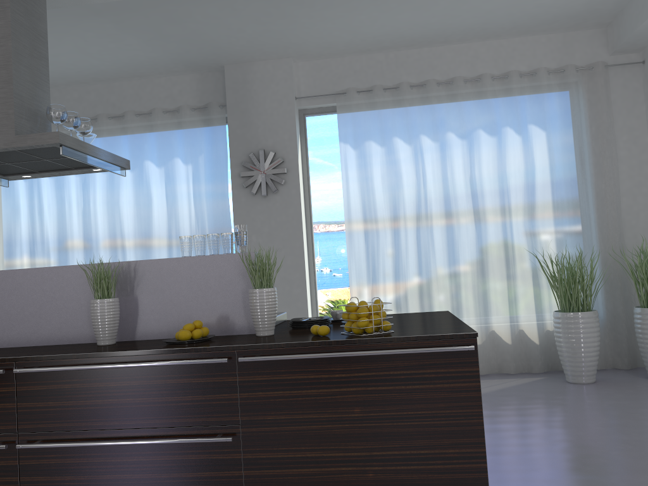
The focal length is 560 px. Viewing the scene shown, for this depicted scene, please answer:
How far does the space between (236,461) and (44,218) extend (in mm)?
4949

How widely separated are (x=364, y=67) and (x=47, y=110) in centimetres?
357

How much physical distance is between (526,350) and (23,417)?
465 cm

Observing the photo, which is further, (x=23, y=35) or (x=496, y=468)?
(x=23, y=35)

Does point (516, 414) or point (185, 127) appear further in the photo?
point (185, 127)

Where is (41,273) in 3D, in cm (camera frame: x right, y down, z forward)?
(-162, 18, 322)

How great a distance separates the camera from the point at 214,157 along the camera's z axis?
20.2 feet

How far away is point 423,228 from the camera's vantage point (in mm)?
5890

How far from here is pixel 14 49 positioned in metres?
3.41

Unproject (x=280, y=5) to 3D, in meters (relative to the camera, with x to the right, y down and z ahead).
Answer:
(-0.38, -2.06, 4.87)

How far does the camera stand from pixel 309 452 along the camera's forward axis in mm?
2526

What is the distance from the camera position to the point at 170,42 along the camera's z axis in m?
5.47

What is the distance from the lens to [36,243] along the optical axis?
639 cm

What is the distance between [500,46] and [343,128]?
6.12 feet

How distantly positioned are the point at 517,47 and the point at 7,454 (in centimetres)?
572

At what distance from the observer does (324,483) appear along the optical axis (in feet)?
8.24

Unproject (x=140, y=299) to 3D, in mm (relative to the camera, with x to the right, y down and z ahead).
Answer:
(-1030, 317, 3144)

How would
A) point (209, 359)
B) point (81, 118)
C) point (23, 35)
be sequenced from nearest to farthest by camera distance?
1. point (209, 359)
2. point (23, 35)
3. point (81, 118)

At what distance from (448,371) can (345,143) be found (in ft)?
12.9

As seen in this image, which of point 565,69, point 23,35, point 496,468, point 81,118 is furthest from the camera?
point 565,69

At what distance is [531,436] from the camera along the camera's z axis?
12.1ft

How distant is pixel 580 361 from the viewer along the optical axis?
5044mm
